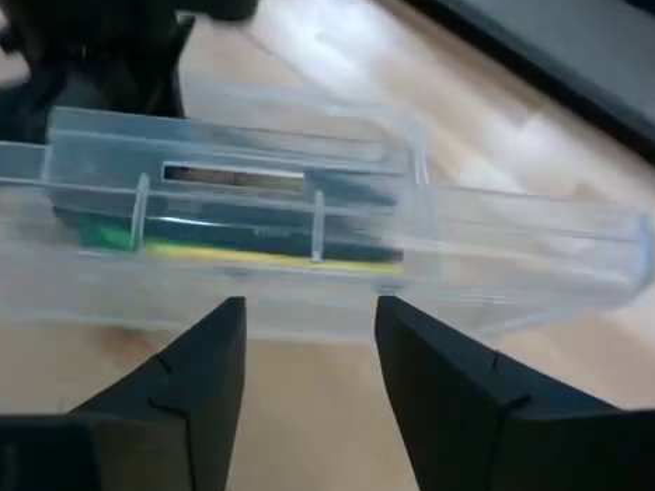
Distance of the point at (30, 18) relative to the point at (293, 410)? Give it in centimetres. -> Approximately 20.2 centimetres.
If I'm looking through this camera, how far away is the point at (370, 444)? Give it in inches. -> Approximately 8.9 inches.
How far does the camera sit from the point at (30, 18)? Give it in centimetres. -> Approximately 15.8 centimetres.
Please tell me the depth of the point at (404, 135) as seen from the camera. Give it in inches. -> Approximately 12.9 inches.
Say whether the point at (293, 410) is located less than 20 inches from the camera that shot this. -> Yes.
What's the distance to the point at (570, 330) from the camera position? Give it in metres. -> Approximately 0.281 metres.
